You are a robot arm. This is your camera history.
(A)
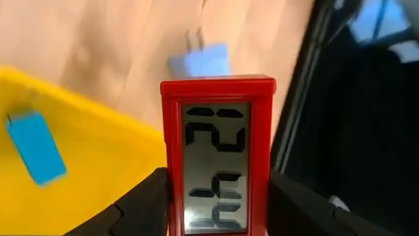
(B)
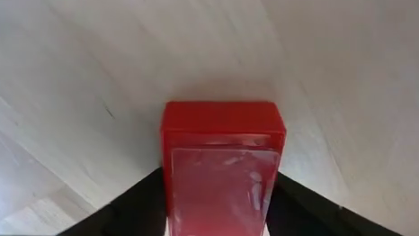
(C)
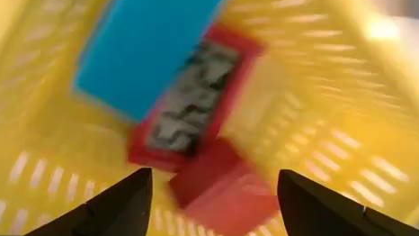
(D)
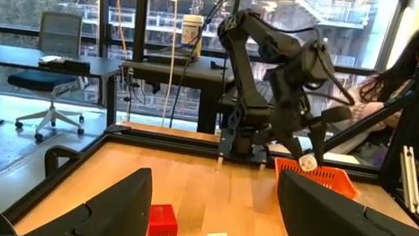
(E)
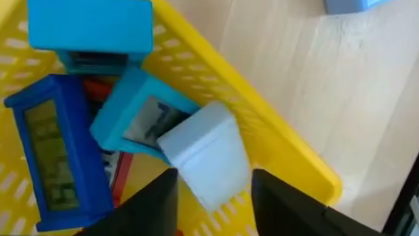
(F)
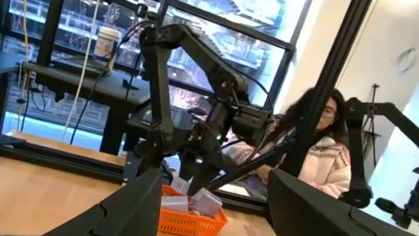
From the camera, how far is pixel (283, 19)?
364.4 centimeters.
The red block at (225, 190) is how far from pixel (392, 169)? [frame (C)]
7.8 centimeters
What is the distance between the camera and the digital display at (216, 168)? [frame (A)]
Approximately 9.2 centimeters.
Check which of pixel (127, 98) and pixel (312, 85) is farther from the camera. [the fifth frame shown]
Pixel (312, 85) is further.
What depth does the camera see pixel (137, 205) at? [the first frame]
Depth: 7.1 centimeters.
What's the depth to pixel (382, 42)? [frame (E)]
20.8 centimeters from the camera.
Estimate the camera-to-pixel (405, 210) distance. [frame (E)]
Pixel (405, 210) sits about 26.5 centimeters away.
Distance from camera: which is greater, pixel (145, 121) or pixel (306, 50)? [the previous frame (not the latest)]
It would be pixel (306, 50).
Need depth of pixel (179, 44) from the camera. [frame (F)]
It's 72.0 centimeters away.
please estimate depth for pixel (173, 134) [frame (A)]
8.9 centimeters, roughly.
